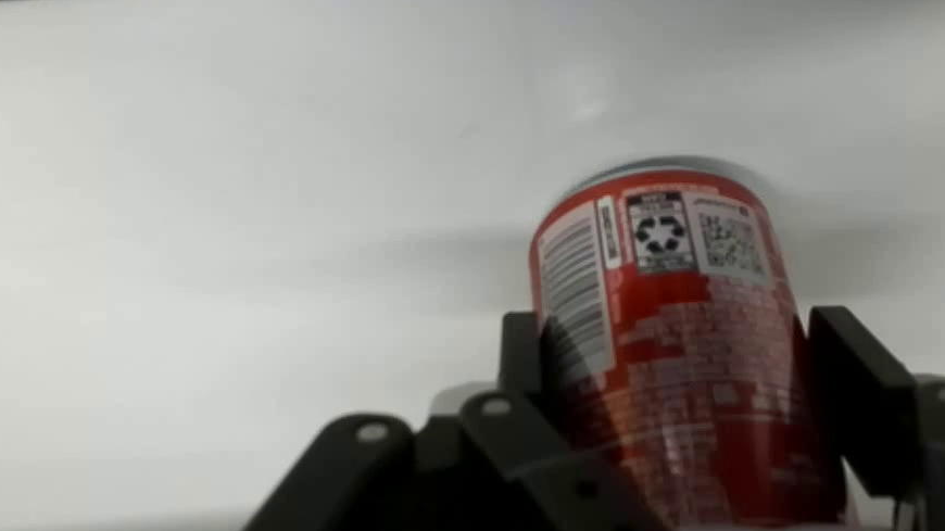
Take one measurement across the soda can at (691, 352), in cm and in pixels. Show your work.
Real size ~ 4.8 cm
Edge pixels: (561, 387), (798, 325)
Size in pixels = sqrt((798 - 561)**2 + (387 - 325)**2) = 245 px
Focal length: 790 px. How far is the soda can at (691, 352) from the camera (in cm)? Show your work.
Distance from the camera = focal length * real size / size in pixels = 790 * 4.8 / 245 = 15.5 cm
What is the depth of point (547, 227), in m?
0.177
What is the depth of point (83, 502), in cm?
28.6
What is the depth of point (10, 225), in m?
0.175
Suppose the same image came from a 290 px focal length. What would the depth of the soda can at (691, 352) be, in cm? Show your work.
Distance from the camera = focal length * real size / size in pixels = 290 * 4.8 / 245 = 5.7 cm
